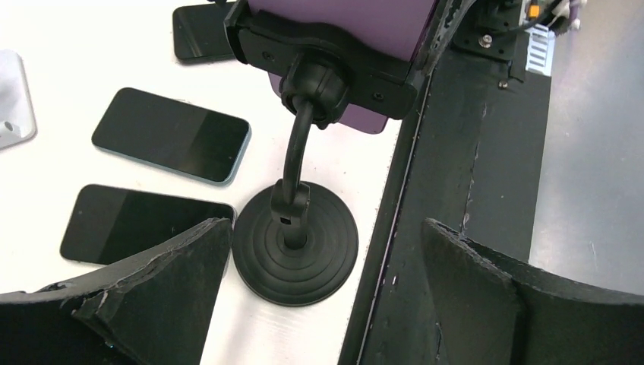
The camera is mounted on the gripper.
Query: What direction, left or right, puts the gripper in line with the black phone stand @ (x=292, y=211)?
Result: left
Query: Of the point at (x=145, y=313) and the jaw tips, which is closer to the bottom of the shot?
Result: the point at (x=145, y=313)
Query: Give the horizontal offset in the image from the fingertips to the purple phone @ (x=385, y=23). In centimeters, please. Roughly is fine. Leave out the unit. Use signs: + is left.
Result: -2
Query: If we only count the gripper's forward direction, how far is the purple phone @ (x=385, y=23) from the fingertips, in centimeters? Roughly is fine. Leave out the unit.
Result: 3
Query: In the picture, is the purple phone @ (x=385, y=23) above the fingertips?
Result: yes
